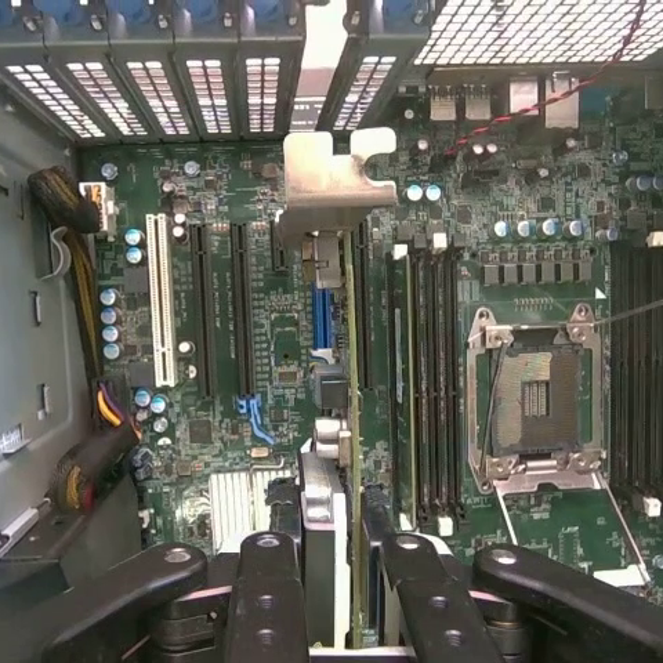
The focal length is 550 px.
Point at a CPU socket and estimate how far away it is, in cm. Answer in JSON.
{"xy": [536, 372], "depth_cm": 29.5}
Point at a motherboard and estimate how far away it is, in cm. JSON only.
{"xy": [536, 231], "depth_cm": 29.0}
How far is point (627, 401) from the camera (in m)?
0.300
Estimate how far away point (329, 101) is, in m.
0.232
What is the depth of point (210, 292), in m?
0.281
